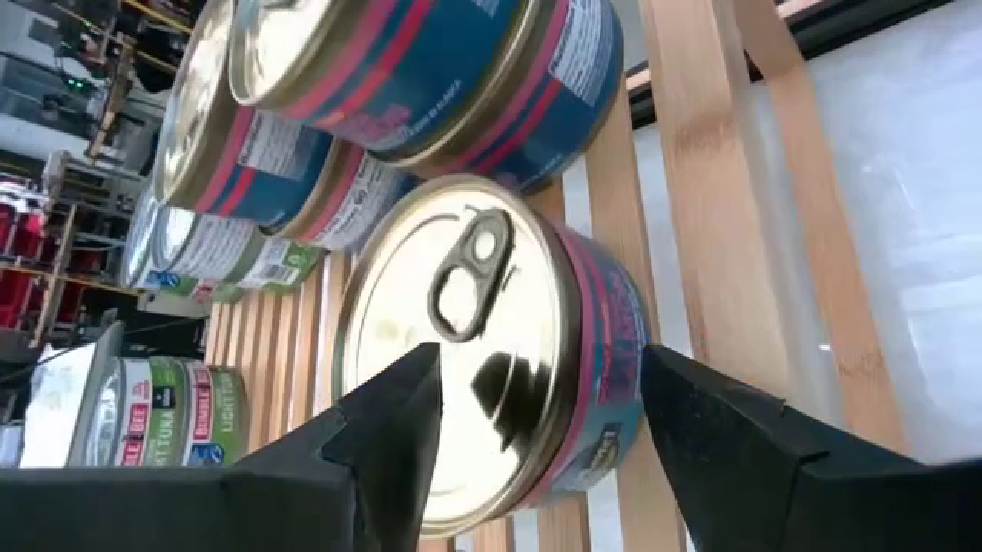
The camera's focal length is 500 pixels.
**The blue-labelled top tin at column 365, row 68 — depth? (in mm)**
119

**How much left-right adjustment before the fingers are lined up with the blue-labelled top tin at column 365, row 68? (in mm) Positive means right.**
-42

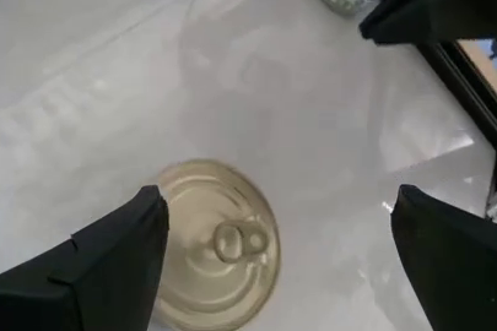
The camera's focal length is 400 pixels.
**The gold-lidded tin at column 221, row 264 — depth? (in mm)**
196

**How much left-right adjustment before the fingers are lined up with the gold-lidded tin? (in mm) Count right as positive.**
-21

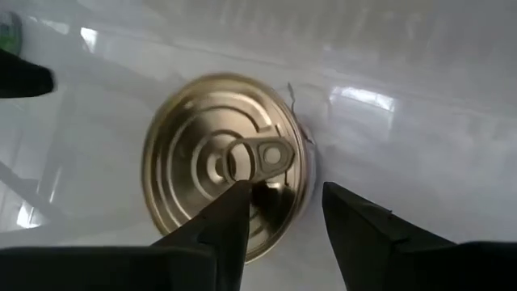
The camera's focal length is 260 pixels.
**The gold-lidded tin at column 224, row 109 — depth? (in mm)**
125

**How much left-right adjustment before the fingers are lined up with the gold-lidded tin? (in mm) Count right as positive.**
-28

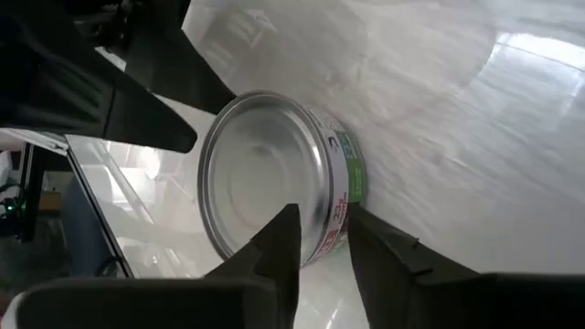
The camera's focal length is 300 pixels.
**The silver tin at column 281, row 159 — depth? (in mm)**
124

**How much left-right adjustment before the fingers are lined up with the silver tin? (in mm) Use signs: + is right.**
-17

